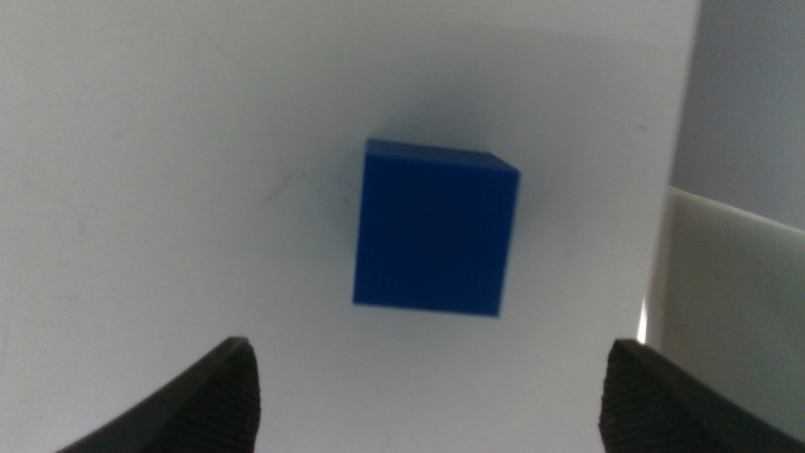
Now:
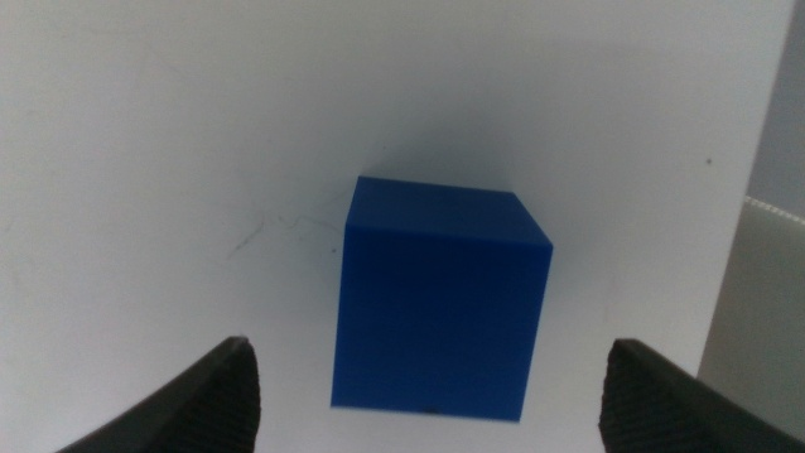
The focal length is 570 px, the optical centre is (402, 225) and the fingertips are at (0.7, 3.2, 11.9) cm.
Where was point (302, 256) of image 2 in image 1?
[321, 206]
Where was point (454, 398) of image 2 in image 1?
[449, 294]
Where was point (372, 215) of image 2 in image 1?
[385, 153]
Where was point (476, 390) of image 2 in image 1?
[465, 287]
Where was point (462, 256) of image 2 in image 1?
[454, 180]
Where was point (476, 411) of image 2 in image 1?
[466, 304]
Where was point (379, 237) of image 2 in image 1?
[391, 165]
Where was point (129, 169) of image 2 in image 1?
[179, 131]
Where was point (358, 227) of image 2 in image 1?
[376, 158]
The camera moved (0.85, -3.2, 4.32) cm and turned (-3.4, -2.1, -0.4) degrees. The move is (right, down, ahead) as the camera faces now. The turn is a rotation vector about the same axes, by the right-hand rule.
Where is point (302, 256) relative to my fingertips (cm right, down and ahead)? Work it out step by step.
Same point in image 1: (321, 206)
Lens distortion: small
Without the rotation = (321, 206) rotated by (3.4, 2.1, 0.4) degrees = (342, 172)
Disparity in y = 172 − 256 = -84 px
Pixels from centre = 172 − 225 = -53 px
Depth = (focal length × move down − pixels from centre × move ahead) ÷ disparity = (570 × (-3.2) − (-53) × 4.32) ÷ (-84) = (-1824 − (-228.96)) ÷ (-84) = -1595.04 ÷ (-84) = 19.0 cm
Right of the camera = (x − centre x) × depth ÷ focal length = (302 − 402) × 19.0 ÷ 570 = -3.3 cm
Down from the camera = (y − centre y) × depth ÷ focal length = (256 − 225) × 19.0 ÷ 570 = 1.0 cm
From the fingertips = (right, down, depth) − fingertips = (-3.3, 1.0, 19.0) − (0.7, 3.2, 11.9) = (-4.0, -2.2, 7.1) cm
Would the fingertips close on that exact spot? no
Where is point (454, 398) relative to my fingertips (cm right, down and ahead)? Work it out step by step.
Same point in image 1: (449, 294)
Lens distortion: small
Without the rotation = (449, 294) rotated by (3.4, 2.1, 0.4) degrees = (469, 260)
Disparity in y = 260 − 398 = -138 px
Pixels from centre = 260 − 225 = 35 px
Depth = (focal length × move down − pixels from centre × move ahead) ÷ disparity = (570 × (-3.2) − 35 × 4.32) ÷ (-138) = (-1824 − 151.2) ÷ (-138) = -1975.2 ÷ (-138) = 14.3 cm
Right of the camera = (x − centre x) × depth ÷ focal length = (454 − 402) × 14.3 ÷ 570 = 1.3 cm
Down from the camera = (y − centre y) × depth ÷ focal length = (398 − 225) × 14.3 ÷ 570 = 4.3 cm
From the fingertips = (right, down, depth) − fingertips = (1.3, 4.3, 14.3) − (0.7, 3.2, 11.9) = (0.6, 1.1, 2.4) cm
Would the fingertips close on that exact spot? no
